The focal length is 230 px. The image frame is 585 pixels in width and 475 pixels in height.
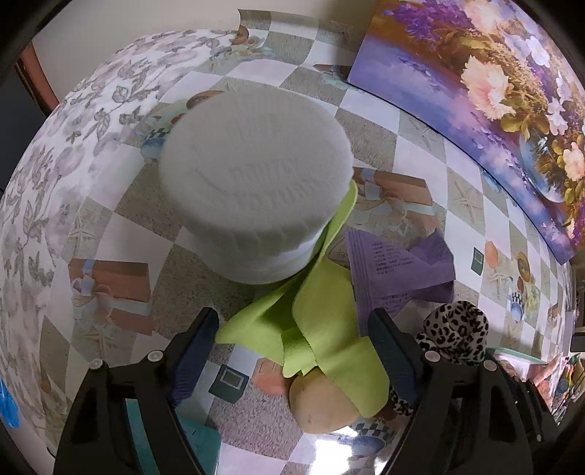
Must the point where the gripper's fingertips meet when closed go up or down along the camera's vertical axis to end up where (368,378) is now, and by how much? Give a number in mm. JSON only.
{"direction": "down", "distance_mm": 42}

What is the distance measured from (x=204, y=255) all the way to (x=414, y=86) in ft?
0.88

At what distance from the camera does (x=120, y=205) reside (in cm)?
13.9

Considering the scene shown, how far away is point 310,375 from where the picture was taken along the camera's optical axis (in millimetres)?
119

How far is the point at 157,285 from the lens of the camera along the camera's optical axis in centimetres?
13.1

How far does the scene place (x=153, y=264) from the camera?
13.4 cm

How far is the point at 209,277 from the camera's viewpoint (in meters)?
0.14

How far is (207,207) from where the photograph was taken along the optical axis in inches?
1.73

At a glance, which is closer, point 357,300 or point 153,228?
point 357,300

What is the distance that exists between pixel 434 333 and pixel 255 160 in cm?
14.6

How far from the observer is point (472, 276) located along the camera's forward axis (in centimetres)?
16.2

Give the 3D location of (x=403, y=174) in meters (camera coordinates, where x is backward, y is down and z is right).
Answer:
(-0.177, -0.070, 0.102)

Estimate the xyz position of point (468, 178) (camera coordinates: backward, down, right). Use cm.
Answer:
(-19.3, -8.6, 20.8)

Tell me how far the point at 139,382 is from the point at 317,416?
103 mm

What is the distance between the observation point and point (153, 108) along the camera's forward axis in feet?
0.55

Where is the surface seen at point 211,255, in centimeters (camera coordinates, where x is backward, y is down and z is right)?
(-6.9, 0.1, -2.6)

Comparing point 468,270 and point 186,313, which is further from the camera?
point 468,270

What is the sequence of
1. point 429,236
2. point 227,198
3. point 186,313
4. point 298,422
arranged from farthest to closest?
point 429,236, point 186,313, point 298,422, point 227,198

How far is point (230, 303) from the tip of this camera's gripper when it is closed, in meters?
0.04

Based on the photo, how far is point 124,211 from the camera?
0.14 metres

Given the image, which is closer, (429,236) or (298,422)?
(298,422)

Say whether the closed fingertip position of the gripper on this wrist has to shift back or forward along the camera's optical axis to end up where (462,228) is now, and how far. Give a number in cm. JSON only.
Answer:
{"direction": "forward", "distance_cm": 4.3}

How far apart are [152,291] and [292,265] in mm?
110

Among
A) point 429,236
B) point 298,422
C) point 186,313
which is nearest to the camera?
point 298,422

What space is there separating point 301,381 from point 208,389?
0.201 feet

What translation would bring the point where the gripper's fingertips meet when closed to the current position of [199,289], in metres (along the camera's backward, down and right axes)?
(-0.004, -0.010, -0.059)

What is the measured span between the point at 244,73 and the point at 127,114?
14.0 centimetres
